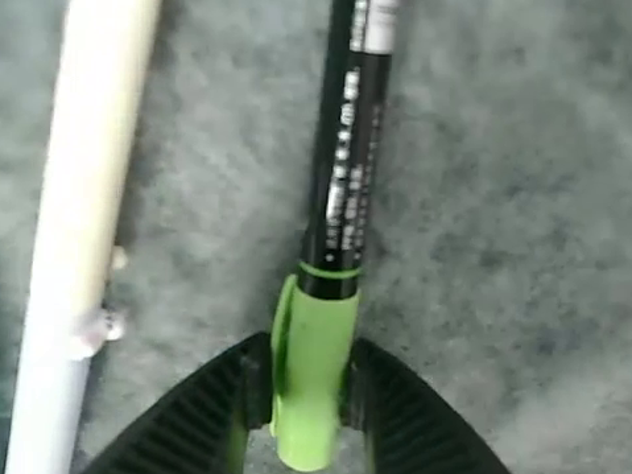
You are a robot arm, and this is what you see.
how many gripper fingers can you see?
two

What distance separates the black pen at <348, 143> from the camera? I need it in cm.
I'd estimate 10.4 cm.

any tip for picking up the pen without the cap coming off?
grip the barrel, not the cap

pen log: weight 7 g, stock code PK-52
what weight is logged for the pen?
7 g

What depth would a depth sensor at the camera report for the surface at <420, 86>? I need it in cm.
10.2 cm from the camera.

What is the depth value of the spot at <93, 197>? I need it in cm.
The camera is 10.3 cm from the spot at <93, 197>.

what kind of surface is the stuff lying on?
a mottled grey surface

